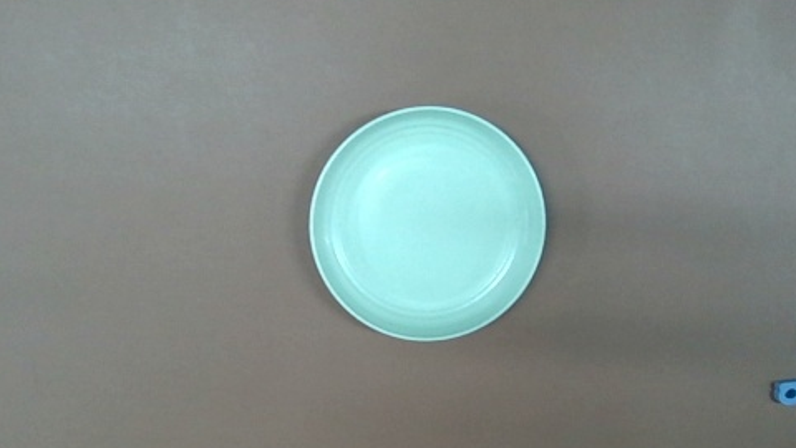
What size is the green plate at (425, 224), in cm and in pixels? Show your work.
Physical size ≈ 20.1 cm
Opposite edges: (309, 224), (546, 224)
Size in pixels = 546 - 309 = 237 px
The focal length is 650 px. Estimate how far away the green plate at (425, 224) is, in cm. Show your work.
Depth = focal length · physical size / size in pixels = 650 · 20.1 / 237 = 55.1 cm
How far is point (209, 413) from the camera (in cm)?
61.1
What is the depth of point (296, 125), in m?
0.548
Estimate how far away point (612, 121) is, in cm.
54.9
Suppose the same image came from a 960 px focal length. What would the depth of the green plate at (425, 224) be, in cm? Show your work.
Depth = focal length · physical size / size in pixels = 960 · 20.1 / 237 = 81.4 cm
